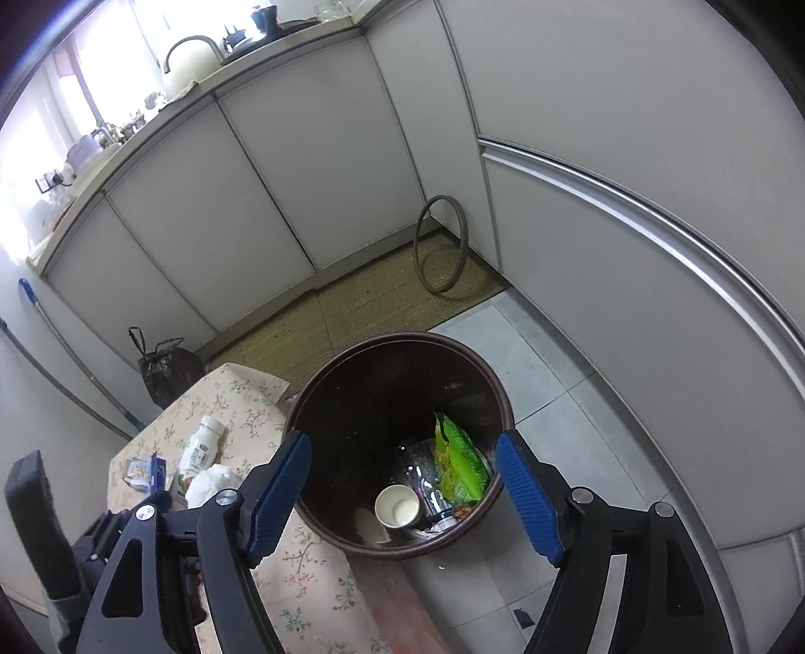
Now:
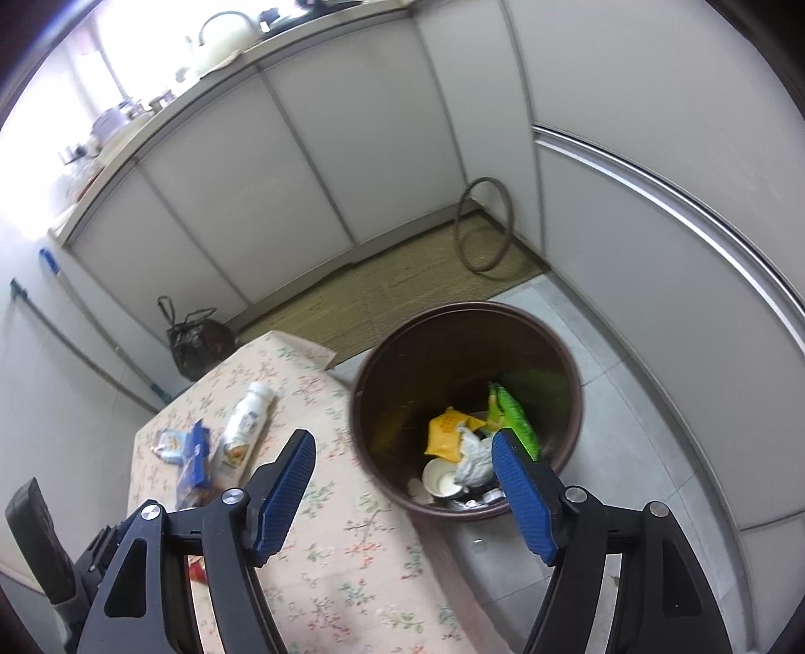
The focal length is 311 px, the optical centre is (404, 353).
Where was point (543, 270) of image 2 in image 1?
[504, 287]
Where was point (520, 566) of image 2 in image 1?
[480, 592]
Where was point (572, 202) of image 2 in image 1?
[521, 216]
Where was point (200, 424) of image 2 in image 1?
[155, 456]
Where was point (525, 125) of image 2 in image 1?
[472, 138]
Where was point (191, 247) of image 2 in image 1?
[158, 278]
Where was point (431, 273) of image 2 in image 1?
[391, 297]
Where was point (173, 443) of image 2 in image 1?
[140, 472]
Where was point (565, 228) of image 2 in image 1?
[518, 244]
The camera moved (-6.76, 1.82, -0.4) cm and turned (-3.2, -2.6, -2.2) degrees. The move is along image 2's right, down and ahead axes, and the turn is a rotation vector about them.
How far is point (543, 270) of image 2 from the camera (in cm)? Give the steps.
Same point in image 1: (504, 287)
Lens distortion: too large to triangulate
Estimated depth: about 74.7 cm
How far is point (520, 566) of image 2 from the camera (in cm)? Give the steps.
Same point in image 1: (480, 592)
Lens distortion: too large to triangulate
Estimated depth: about 40.9 cm
